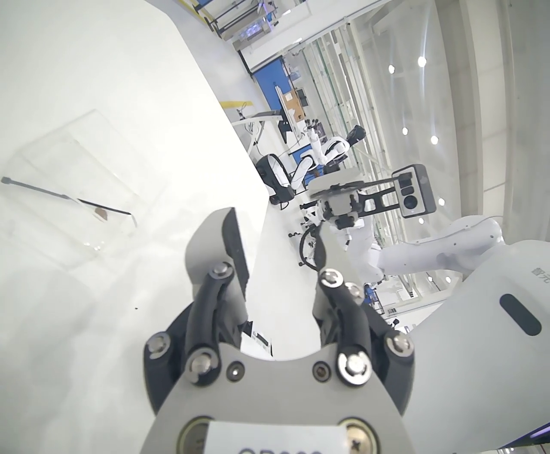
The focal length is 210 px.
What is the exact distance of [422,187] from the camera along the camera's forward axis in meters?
0.26

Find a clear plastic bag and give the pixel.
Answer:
(64, 189)

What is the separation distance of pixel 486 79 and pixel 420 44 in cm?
140.5

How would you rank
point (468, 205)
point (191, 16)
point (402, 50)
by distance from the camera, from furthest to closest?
point (468, 205) → point (402, 50) → point (191, 16)

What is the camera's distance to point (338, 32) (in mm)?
4433

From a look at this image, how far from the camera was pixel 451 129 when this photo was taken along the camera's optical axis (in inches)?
153.86

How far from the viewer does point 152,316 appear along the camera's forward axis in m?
0.20

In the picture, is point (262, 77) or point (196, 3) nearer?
point (196, 3)

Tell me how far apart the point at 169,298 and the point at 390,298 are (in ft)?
19.07

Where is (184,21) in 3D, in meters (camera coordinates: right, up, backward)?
(-1.213, 2.605, -2.422)

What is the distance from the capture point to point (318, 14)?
4.05 meters

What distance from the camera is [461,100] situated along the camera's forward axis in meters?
3.46

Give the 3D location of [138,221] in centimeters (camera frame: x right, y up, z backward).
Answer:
(-16.0, 0.7, -22.8)

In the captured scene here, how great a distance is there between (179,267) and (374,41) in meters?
6.32

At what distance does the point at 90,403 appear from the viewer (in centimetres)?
13.2

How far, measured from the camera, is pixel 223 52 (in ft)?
11.95

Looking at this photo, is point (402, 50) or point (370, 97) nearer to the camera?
point (402, 50)

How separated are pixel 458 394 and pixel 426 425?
0.224 ft
